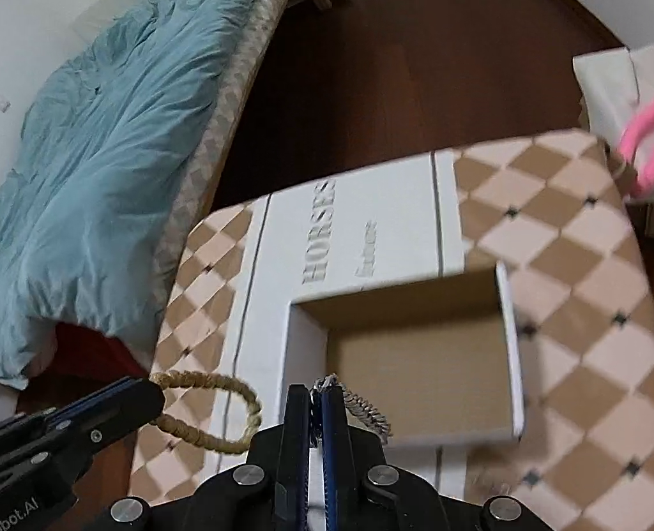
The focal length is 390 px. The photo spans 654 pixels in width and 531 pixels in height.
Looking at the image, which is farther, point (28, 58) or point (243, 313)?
point (28, 58)

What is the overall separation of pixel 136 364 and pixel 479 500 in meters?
0.602

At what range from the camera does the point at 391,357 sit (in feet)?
1.117

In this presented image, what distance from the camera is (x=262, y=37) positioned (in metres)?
1.062

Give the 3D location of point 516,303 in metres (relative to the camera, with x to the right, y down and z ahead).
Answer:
(0.164, 0.030, 0.311)

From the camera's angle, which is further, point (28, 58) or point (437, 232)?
point (28, 58)

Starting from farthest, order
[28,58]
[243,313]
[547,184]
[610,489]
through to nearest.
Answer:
[28,58]
[243,313]
[547,184]
[610,489]

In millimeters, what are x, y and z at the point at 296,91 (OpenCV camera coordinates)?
(-126, -745, 1566)

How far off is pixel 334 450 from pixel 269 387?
314 millimetres

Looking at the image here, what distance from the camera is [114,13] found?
6.054ft

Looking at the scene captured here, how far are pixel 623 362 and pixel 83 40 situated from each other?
120.43 inches

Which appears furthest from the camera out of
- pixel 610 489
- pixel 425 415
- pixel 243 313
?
pixel 243 313

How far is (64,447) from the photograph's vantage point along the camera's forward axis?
0.343ft

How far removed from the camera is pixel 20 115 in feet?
5.513

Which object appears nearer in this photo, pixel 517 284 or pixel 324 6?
pixel 517 284

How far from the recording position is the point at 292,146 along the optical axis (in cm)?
136.7

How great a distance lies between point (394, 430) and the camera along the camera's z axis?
1.002 feet

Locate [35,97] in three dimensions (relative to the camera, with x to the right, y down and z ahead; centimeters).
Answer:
(-165.2, -101.2, 165.6)

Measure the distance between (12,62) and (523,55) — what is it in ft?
8.857

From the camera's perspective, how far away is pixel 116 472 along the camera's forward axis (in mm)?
1021

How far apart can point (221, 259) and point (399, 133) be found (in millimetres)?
832

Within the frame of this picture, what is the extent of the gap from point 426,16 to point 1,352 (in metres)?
1.972

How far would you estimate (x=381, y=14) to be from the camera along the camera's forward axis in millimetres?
1634
